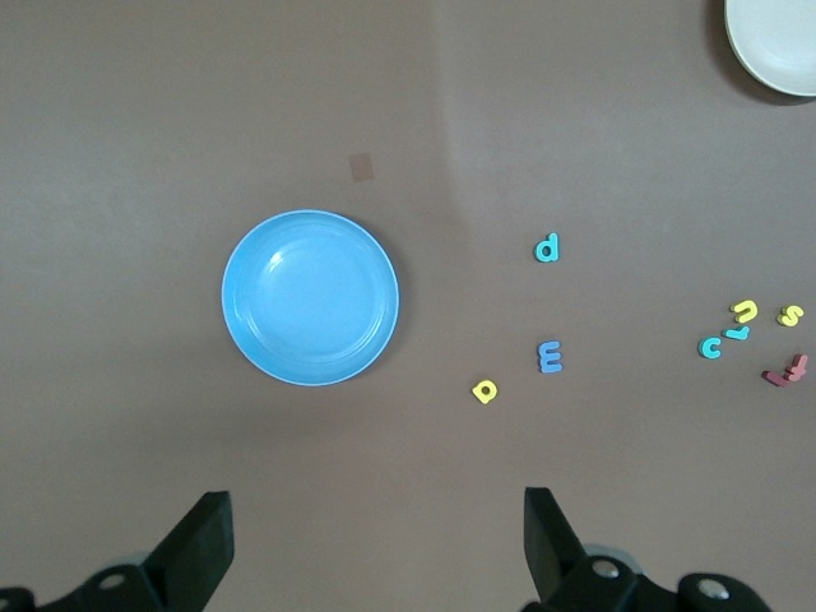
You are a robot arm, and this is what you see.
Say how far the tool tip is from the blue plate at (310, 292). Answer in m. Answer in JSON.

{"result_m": 0.43}

